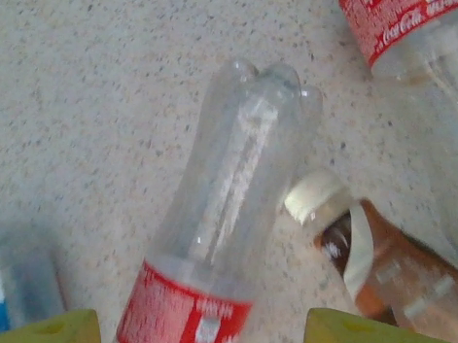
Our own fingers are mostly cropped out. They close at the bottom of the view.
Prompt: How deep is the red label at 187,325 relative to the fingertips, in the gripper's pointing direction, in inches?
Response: About 2.5 inches

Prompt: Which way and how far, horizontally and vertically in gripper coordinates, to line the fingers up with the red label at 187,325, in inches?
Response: 0.2 inches to the left, 2.6 inches down

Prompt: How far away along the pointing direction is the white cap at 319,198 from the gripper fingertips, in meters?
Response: About 0.108 meters

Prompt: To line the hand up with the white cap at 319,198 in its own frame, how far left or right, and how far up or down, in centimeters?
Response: 6.3 centimeters to the right, 2.2 centimeters down

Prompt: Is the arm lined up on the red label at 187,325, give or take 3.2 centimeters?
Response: No

